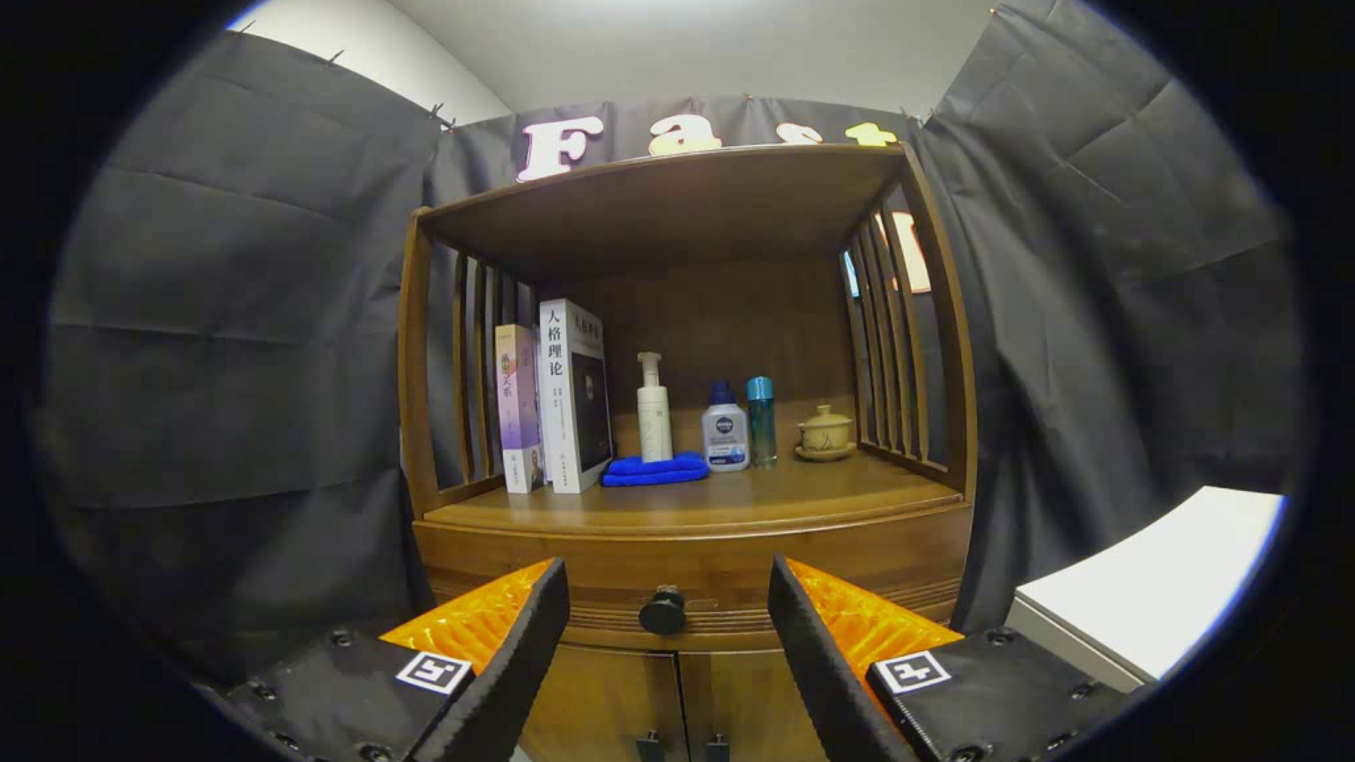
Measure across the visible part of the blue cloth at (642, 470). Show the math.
Physical size ≈ 12.8 cm
Opposite edges: (605, 474), (706, 465)
Size in pixels = √((706 - 605)² + (474 - 465)²) = 101 px
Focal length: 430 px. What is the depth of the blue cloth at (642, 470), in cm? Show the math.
Distance = focal length × physical size / size in pixels = 430 × 12.8 / 101 = 54.5 cm
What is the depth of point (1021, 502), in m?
0.830
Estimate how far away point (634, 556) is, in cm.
33.8
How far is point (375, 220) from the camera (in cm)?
88.0
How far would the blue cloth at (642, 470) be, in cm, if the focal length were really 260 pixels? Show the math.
Distance = focal length × physical size / size in pixels = 260 × 12.8 / 101 = 33.0 cm
